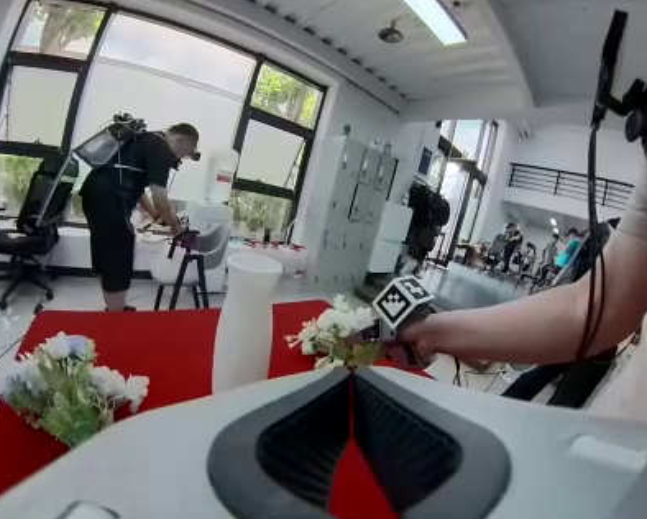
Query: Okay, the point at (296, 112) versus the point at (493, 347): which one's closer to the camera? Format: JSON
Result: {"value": "point at (493, 347)"}
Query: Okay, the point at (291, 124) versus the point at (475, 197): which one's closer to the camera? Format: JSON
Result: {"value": "point at (291, 124)"}
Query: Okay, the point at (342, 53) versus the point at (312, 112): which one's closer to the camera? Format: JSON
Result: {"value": "point at (342, 53)"}
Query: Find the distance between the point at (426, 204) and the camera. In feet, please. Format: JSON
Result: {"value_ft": 10.8}
